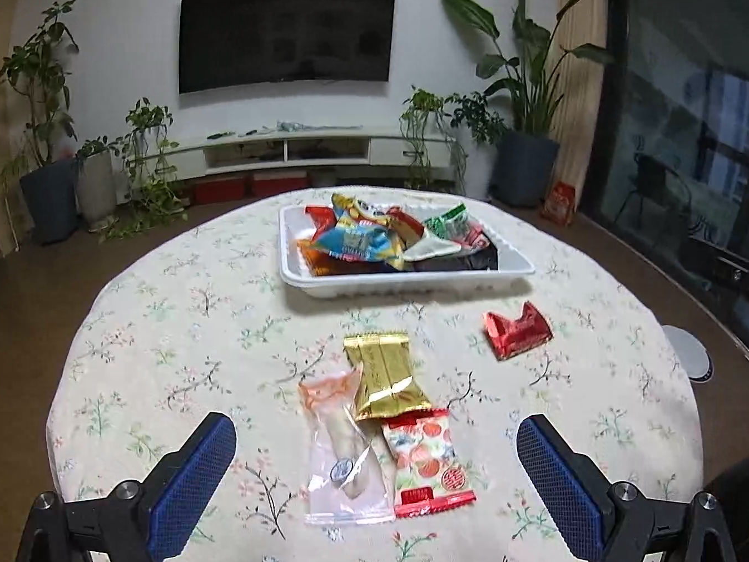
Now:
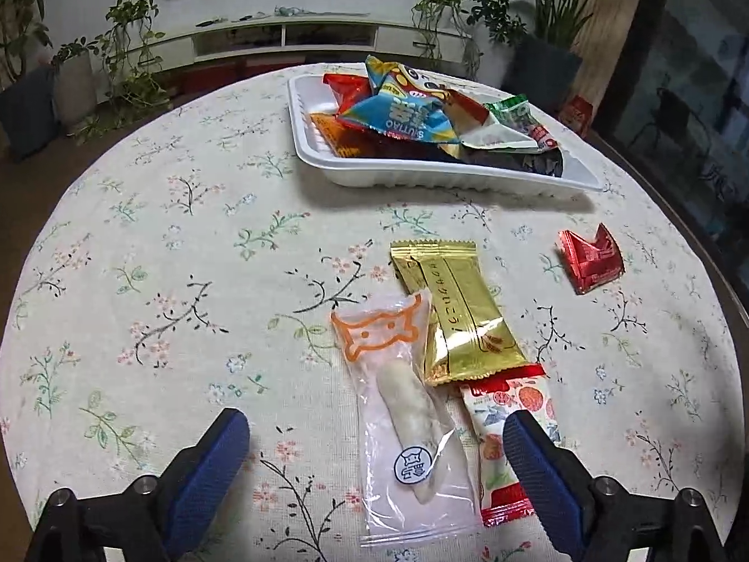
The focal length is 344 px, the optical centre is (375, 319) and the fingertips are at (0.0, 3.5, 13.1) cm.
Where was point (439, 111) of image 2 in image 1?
[382, 234]
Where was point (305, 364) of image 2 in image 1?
[280, 412]
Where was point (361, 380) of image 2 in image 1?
[315, 421]
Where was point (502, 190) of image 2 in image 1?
[442, 288]
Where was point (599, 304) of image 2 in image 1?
[521, 365]
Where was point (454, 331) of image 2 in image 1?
[376, 388]
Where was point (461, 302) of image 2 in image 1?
[383, 370]
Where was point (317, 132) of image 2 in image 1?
[300, 255]
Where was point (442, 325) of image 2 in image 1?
[368, 385]
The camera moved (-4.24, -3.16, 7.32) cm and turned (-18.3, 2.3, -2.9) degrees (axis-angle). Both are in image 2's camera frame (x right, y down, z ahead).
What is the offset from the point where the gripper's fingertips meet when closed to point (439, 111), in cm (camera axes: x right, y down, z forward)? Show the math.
Same point in image 1: (382, 234)
Lens distortion: too large to triangulate
Depth by eye ≈ 19.9 cm
Right of the camera ≈ 4.3 cm
Down from the camera ≈ -14.1 cm
Offset = (right, down, depth) - fingertips = (4.3, -14.1, 19.9) - (0.0, 3.5, 13.1) = (4.3, -17.6, 6.8) cm
Between the fingers? no
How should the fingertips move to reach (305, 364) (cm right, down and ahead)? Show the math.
Same point in image 1: (280, 412)
Lens distortion: too large to triangulate
Depth by eye ≈ 14.7 cm
Right of the camera = (x - centre x) · depth / focal length = (305 - 375) · 14.7 / 344 = -3.0 cm
Down from the camera = (y - centre y) · depth / focal length = (364 - 319) · 14.7 / 344 = 1.9 cm
Offset = (right, down, depth) - fingertips = (-3.0, 1.9, 14.7) - (0.0, 3.5, 13.1) = (-3.0, -1.6, 1.6) cm
Between the fingers? no
